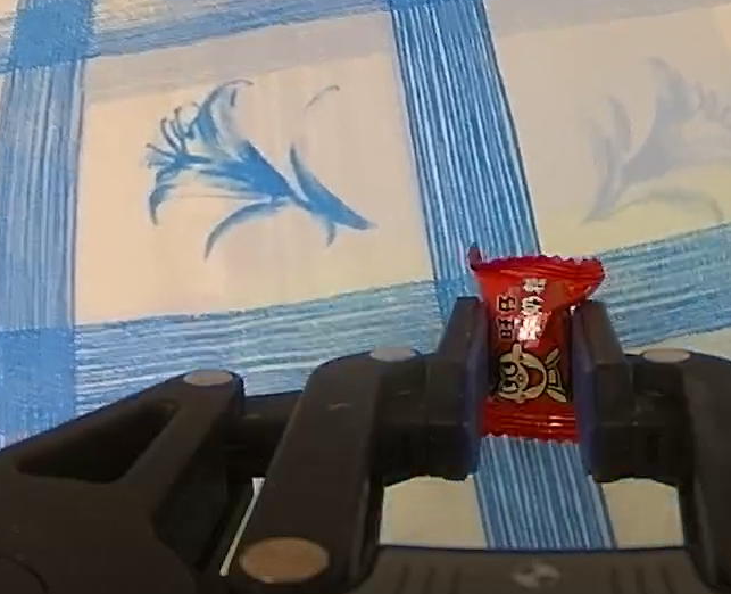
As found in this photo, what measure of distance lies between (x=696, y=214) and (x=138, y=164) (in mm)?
150

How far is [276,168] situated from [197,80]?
3.9cm

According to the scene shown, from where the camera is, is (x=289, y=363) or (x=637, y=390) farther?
(x=289, y=363)

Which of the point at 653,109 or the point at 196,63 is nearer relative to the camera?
the point at 653,109

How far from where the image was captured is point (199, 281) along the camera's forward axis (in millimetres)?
213

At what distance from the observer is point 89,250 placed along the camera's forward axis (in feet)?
0.719

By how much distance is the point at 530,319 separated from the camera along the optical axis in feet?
0.490

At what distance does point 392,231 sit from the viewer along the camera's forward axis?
212 mm

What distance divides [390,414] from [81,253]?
147mm

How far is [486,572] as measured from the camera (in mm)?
65

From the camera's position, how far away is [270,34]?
238 millimetres

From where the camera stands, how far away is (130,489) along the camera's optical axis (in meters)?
0.077

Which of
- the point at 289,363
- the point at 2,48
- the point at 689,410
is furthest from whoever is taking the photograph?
the point at 2,48

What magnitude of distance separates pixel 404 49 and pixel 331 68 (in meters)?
0.021

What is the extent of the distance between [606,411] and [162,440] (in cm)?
5.1

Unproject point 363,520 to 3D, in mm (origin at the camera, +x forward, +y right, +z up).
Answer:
(73, -1, -20)

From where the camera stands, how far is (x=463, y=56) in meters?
0.229

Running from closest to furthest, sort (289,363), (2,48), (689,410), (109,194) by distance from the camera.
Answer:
(689,410) < (289,363) < (109,194) < (2,48)

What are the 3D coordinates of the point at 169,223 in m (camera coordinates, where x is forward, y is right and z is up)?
(0.219, -0.052, 0.018)

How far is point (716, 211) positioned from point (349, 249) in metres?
0.094

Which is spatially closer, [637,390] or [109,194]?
[637,390]

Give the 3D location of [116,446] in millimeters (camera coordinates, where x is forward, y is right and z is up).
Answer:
(90, -28, -17)

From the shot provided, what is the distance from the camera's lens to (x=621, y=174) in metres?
0.210
